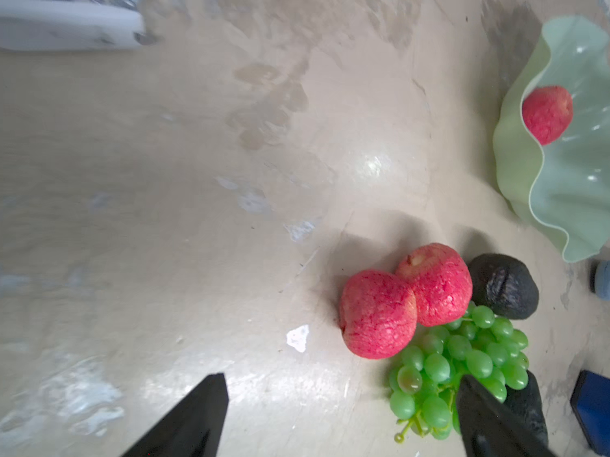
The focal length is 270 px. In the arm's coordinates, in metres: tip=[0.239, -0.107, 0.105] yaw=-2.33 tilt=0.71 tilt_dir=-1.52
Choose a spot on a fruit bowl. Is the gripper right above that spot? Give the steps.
Fruit bowl: pixel (559, 181)
Where the gripper would land: (261, 323)
Gap right in the picture ≈ 0.377 m
Gap up in the picture ≈ 0.120 m
Picture right, in the arm's axes = (cos(yaw), sin(yaw)) = (cos(-2.33), sin(-2.33)) = (-0.688, -0.725)
Picture up, in the arm's axes = (-sin(yaw), cos(yaw)) = (0.725, -0.688)
Move = gap right * picture right + gap up * picture up = 0.377 * (-0.688, -0.725) + 0.120 * (0.725, -0.688) = (-0.172, -0.356) m
Target = tip + move = (0.239, -0.107) + (-0.172, -0.356) = (0.067, -0.463) m
Length of the move = sqrt((-0.172)^2 + (-0.356)^2) = 0.395 m
Lined up (within 0.02 m)? 0.395 >= 0.02, so no
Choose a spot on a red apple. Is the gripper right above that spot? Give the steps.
Red apple: pixel (434, 269)
Where the gripper would land: (261, 323)
Gap right in the picture ≈ 0.108 m
Gap up in the picture ≈ 0.030 m
Picture right, in the arm's axes = (cos(yaw), sin(yaw)) = (cos(-2.33), sin(-2.33)) = (-0.688, -0.725)
Picture up, in the arm's axes = (-sin(yaw), cos(yaw)) = (0.725, -0.688)
Move = gap right * picture right + gap up * picture up = 0.108 * (-0.688, -0.725) + 0.030 * (0.725, -0.688) = (-0.053, -0.099) m
Target = tip + move = (0.239, -0.107) + (-0.053, -0.099) = (0.186, -0.206) m
Length of the move = sqrt((-0.053)^2 + (-0.099)^2) = 0.112 m
Lined up (within 0.02 m)? 0.112 >= 0.02, so no
